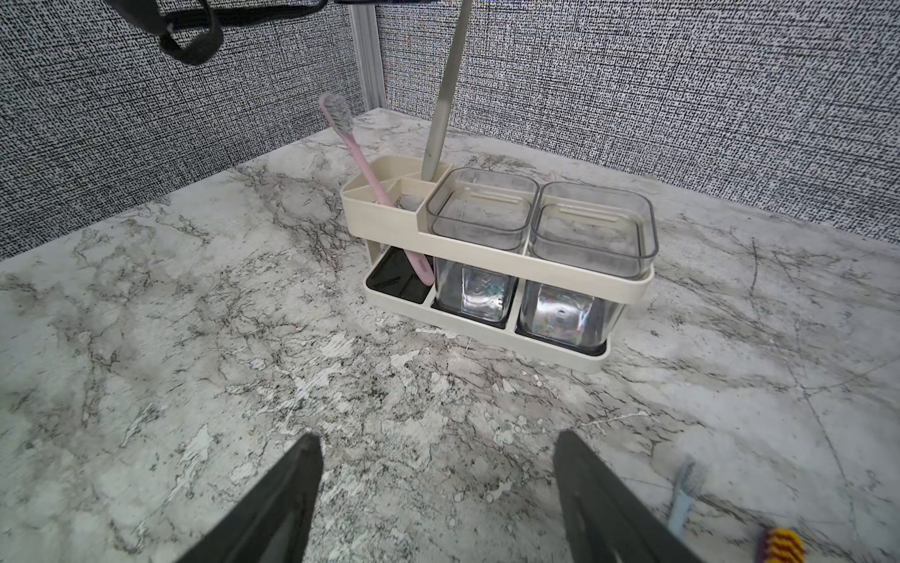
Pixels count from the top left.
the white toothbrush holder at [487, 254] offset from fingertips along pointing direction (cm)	14.1
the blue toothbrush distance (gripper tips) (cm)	19.8
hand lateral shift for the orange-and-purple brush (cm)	right: 18.2
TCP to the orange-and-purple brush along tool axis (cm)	2.9
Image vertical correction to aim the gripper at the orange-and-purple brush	down
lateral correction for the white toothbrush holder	right
